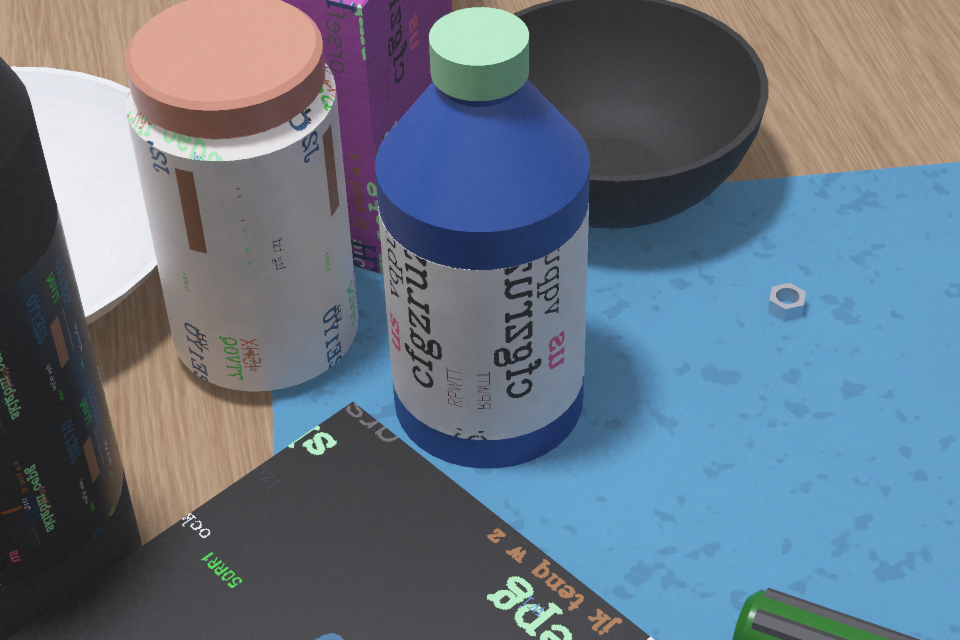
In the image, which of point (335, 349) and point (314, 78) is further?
point (335, 349)

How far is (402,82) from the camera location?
0.643 m

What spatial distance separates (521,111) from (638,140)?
20.8 cm

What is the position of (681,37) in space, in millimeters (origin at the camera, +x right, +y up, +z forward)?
(84, 117, 722)

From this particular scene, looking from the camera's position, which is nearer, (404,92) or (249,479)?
(249,479)

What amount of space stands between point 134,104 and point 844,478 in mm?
271

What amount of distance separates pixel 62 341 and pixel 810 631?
9.32 inches

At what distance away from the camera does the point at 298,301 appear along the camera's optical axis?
604mm

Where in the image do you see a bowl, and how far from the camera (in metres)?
[647, 100], 0.734 metres

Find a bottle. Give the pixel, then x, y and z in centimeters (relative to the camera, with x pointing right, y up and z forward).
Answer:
(484, 252), at (0.1, 2.1, 53.6)

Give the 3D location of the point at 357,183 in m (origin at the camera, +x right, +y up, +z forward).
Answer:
(-0.046, 0.051, 0.650)

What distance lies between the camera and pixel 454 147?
527mm

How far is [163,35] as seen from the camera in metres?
0.569

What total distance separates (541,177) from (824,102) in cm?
26.3

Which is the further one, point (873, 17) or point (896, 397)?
point (873, 17)

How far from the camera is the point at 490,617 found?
1.753ft

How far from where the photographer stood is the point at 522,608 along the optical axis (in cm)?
53.6

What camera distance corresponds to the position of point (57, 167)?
2.368 ft

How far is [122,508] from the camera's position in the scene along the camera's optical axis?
55.7 cm
